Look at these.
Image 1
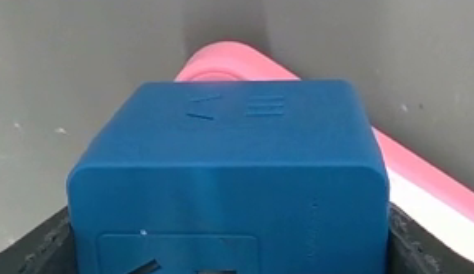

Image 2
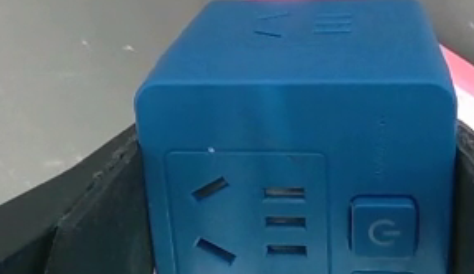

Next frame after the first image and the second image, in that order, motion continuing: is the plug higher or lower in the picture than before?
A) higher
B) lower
A
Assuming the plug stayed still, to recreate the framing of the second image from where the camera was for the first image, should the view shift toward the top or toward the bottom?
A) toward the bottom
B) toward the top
A
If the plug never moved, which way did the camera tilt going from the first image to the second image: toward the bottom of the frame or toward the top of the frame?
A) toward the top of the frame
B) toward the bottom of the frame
B
